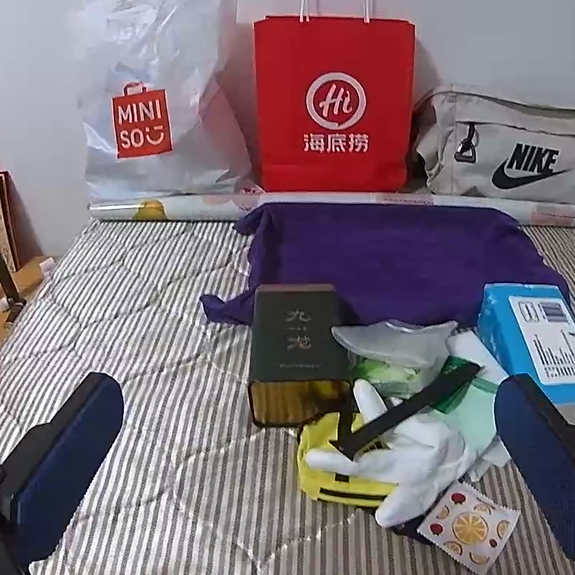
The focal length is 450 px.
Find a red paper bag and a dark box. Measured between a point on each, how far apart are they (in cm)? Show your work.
Red paper bag: at (333, 108), depth ≈ 62.1 cm
Dark box: at (291, 348), depth ≈ 35.1 cm
Gap in the image plane ≈ 28.7 cm
Depth gap = 62.1 - 35.1 = 27.0 cm
Total distance = sqrt(gap in the image plane^2 + depth gap^2) = sqrt(28.7^2 + 27.0^2) = 39.4 cm
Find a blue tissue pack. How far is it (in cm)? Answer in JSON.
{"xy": [547, 352], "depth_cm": 34.3}
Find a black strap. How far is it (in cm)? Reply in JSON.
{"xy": [405, 410], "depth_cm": 30.9}
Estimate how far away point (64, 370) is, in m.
0.39
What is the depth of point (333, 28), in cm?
56.2
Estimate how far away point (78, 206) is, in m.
0.82
